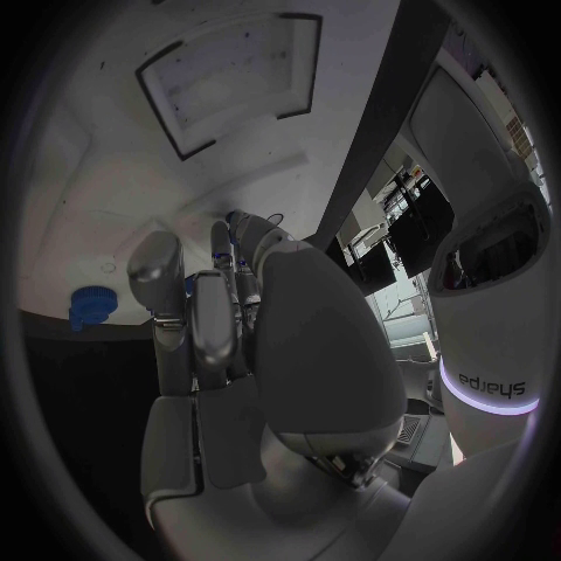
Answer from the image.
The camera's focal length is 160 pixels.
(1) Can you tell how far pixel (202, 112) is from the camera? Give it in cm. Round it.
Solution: about 4 cm
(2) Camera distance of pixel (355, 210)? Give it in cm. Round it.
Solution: about 128 cm
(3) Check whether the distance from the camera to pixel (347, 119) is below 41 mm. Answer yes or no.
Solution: no
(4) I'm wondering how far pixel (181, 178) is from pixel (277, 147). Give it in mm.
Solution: about 67 mm
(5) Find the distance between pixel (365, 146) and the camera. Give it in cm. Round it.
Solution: about 13 cm
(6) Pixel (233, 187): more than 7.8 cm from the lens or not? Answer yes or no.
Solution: yes
